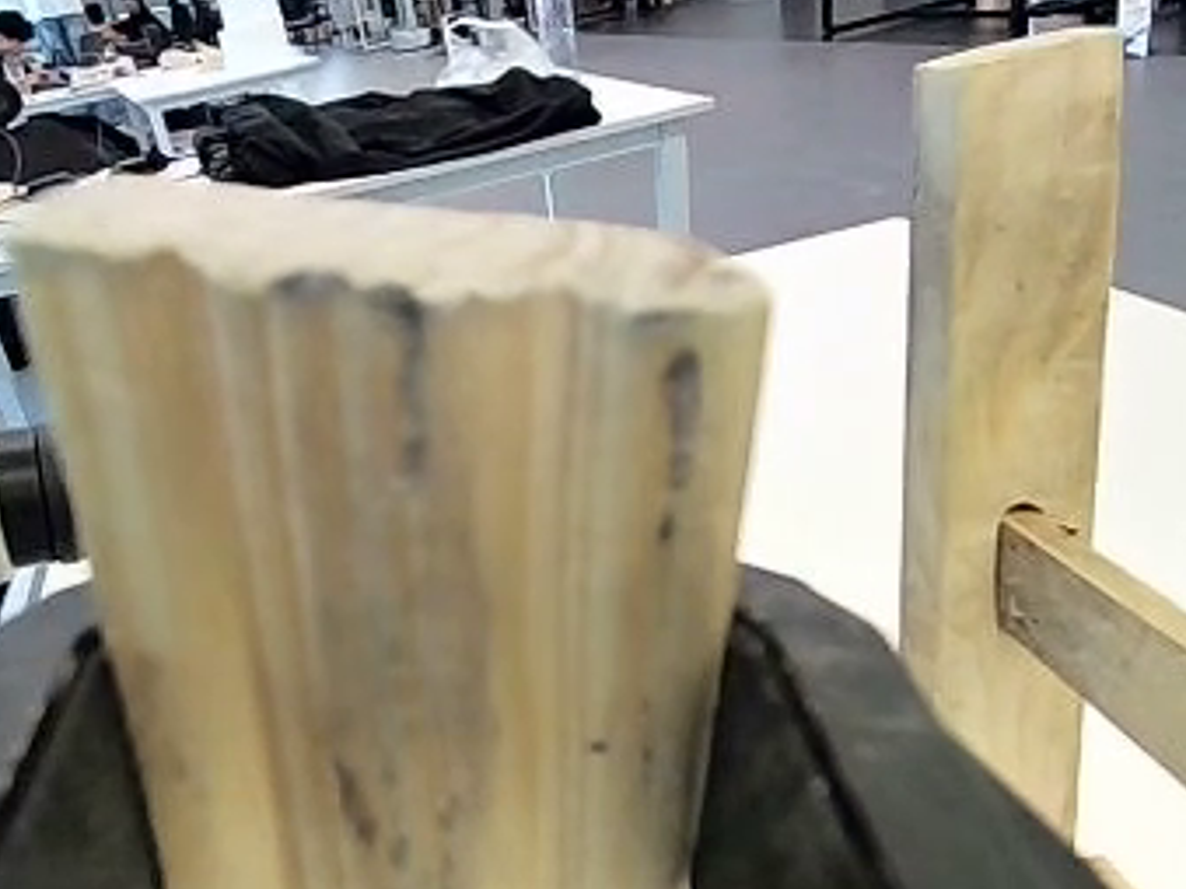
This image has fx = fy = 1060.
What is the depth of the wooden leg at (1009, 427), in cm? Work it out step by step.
Real size: about 3.6 cm
Edge pixels: (908, 423), (1096, 431)
Size in the image = sqrt((1096 - 908)^2 + (431 - 423)^2) = 188 px
Distance from the camera = focal length * real size / size in the image = 1060 * 3.6 / 188 = 20.3 cm
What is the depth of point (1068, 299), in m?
0.199
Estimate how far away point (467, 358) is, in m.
0.065
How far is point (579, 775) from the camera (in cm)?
7.5
